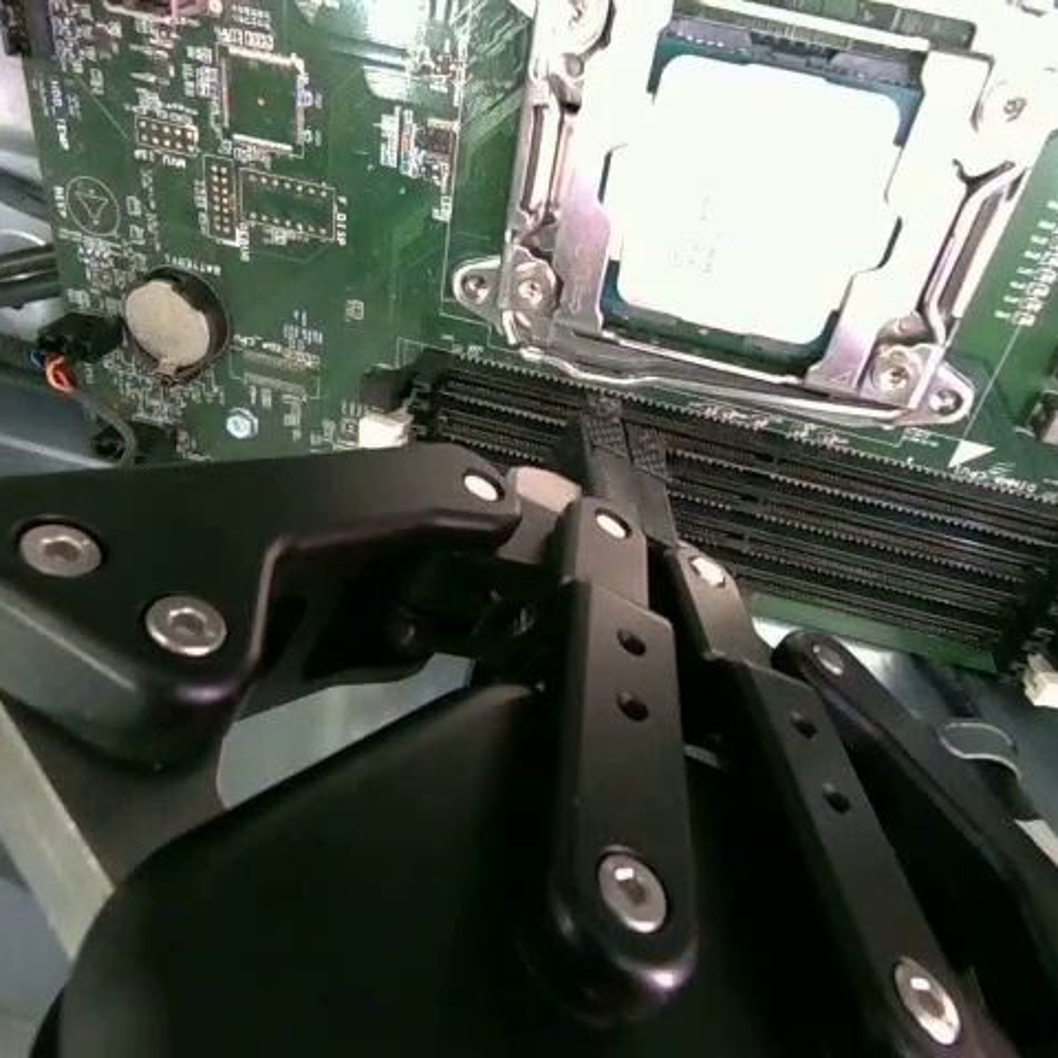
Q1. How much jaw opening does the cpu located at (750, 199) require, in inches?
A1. 1.9 in

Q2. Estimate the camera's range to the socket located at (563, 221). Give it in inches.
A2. 6.2 in

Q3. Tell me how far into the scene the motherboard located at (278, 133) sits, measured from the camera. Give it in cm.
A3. 16.6 cm

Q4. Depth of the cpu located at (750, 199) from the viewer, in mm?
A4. 147 mm

